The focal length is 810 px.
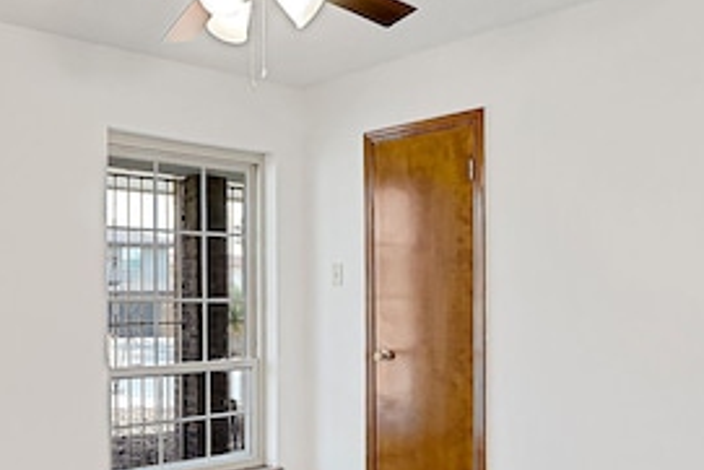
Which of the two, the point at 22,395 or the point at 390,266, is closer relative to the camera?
the point at 22,395

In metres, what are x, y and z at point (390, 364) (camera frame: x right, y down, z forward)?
(0.19, 0.68, 4.19)

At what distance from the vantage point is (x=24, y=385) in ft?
11.0

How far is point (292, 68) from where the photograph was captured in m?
4.32

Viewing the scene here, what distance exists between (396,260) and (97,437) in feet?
5.63

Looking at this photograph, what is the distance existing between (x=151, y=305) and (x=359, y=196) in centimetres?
125

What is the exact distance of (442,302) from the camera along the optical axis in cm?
396

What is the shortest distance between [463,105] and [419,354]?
122 cm

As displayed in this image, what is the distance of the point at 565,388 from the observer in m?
3.53

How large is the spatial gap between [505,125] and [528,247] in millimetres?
569

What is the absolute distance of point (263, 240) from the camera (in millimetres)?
4568

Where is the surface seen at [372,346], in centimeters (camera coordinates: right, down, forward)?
(10, 60, 427)

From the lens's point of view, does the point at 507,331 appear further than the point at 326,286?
No

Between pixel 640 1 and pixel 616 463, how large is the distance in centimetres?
184

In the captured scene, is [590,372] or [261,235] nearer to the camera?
[590,372]

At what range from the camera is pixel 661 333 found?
328 cm

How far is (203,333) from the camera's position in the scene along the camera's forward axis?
4285 millimetres

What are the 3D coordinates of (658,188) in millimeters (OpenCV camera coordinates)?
(1177, -167, 3332)

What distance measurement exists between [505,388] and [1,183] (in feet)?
7.90

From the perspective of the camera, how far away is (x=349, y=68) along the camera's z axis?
14.4 feet

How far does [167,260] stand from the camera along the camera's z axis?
413cm
